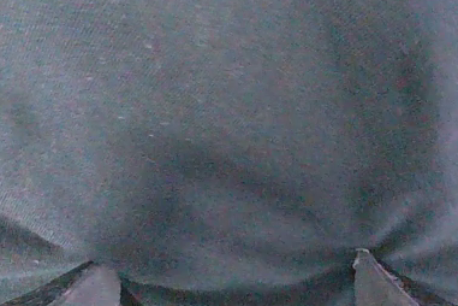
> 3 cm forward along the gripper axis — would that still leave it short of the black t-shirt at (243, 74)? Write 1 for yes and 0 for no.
0
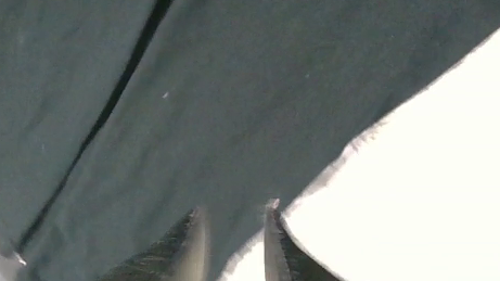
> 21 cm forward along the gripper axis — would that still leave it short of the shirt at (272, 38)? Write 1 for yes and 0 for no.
0
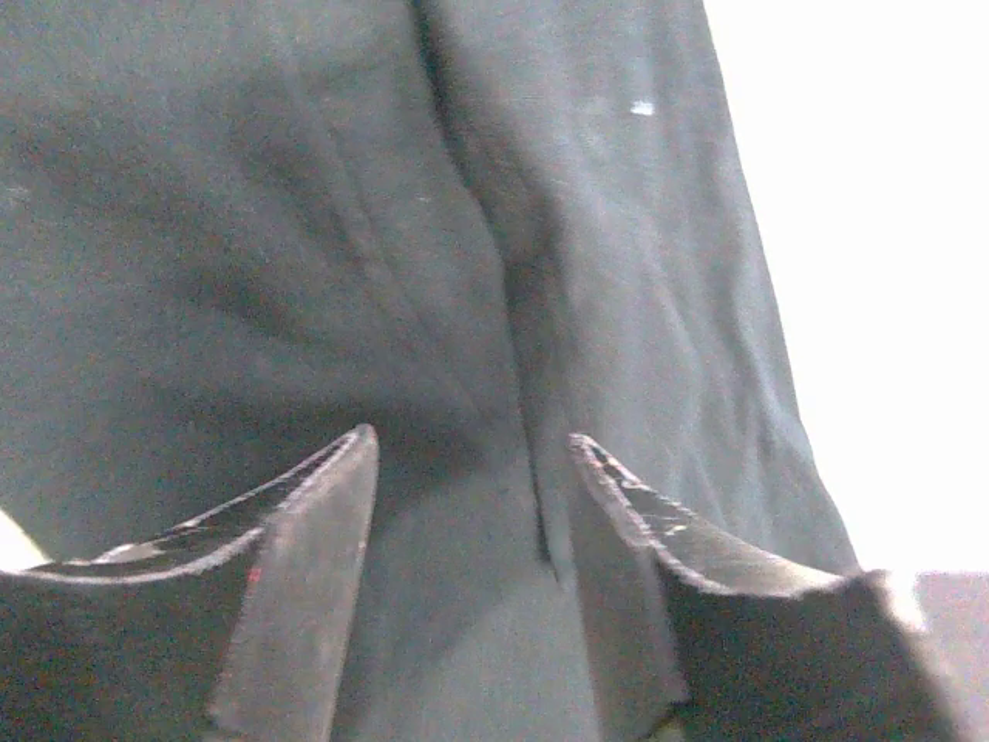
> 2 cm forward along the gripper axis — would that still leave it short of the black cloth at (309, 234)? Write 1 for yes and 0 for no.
1
